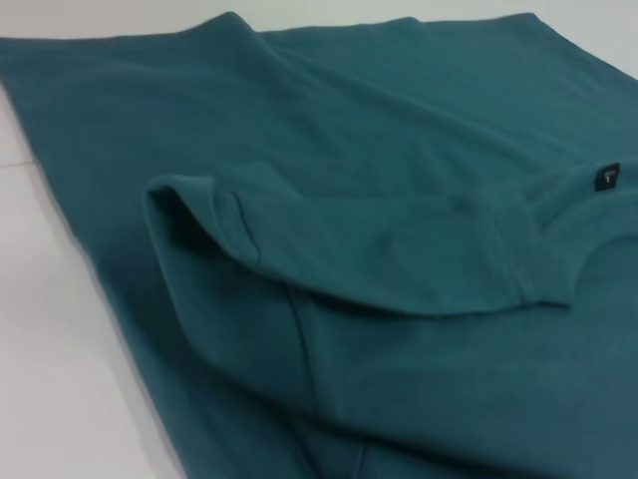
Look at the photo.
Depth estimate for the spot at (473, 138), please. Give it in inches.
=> Roughly 16.4 inches from the viewpoint.
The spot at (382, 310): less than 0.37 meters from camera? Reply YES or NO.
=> YES
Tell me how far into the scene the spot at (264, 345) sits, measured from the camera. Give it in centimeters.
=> Its depth is about 24.6 centimeters.
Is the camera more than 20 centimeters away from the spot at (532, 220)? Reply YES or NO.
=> YES
